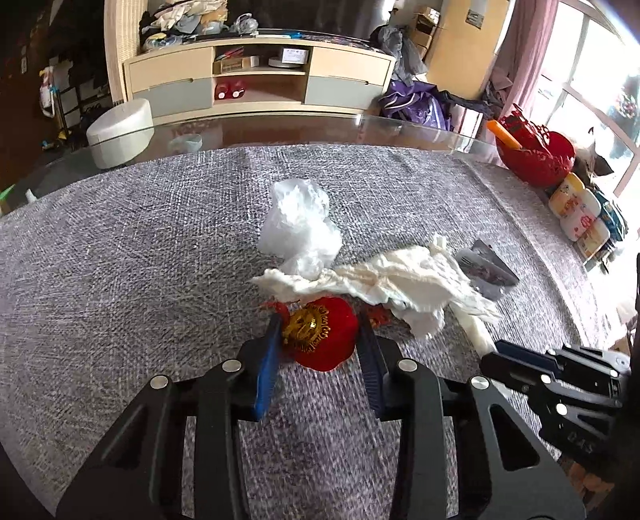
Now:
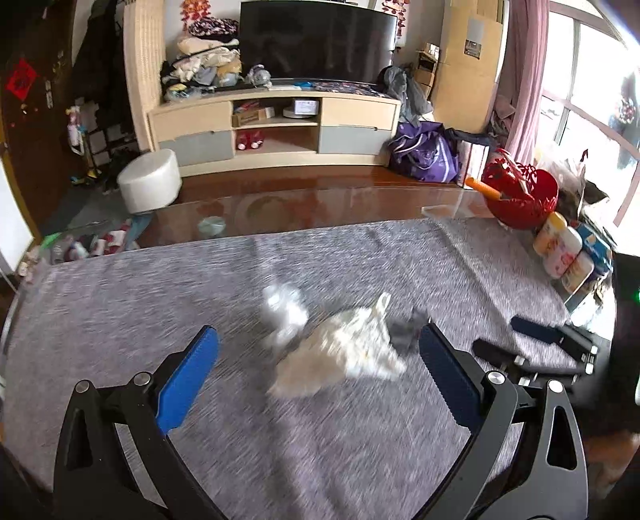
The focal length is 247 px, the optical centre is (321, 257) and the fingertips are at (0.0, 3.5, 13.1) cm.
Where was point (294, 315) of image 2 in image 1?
[319, 235]
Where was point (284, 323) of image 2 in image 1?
[306, 246]
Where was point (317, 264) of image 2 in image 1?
[335, 181]
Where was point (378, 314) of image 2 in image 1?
[441, 250]
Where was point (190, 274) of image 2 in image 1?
[149, 196]
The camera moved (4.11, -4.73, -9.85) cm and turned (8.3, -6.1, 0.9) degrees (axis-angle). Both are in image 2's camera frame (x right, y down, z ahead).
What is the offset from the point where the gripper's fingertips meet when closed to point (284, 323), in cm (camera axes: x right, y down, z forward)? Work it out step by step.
Same point in image 1: (306, 246)
Lens distortion: small
Without the rotation = (306, 246) rotated by (-8.3, 6.1, -0.9) degrees = (332, 282)
Disparity in x = 332 − 284 = 48 px
Pixels from centre = 332 − 321 = 11 px
Depth = (focal length × move right − pixels from centre × move ahead) / disparity = (247 × 4.11 − 11 × (-9.85)) / 48 = (1015.17 − (-108.35)) / 48 = 1123.52 / 48 = 23.4 cm
Right of the camera ≈ -3.6 cm
Down from the camera ≈ 6.5 cm
Offset = (right, down, depth) − fingertips = (-3.6, 6.5, 23.4) − (0.0, 3.5, 13.1) = (-3.6, 3.0, 10.3) cm
Between the fingers? no
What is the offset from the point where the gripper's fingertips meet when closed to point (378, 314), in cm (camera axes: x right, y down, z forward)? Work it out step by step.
Same point in image 1: (441, 250)
Lens distortion: small
Without the rotation = (441, 250) rotated by (-8.3, 6.1, -0.9) degrees = (476, 284)
Disparity in x = 476 − 378 = 98 px
Pixels from centre = 476 − 321 = 155 px
Depth = (focal length × move right − pixels from centre × move ahead) / disparity = (247 × 4.11 − 155 × (-9.85)) / 98 = (1015.17 − (-1526.75)) / 98 = 2541.92 / 98 = 25.9 cm
Right of the camera ≈ 6.3 cm
Down from the camera ≈ 6.2 cm
Offset = (right, down, depth) − fingertips = (6.3, 6.2, 25.9) − (0.0, 3.5, 13.1) = (6.3, 2.7, 12.8) cm
Between the fingers? no
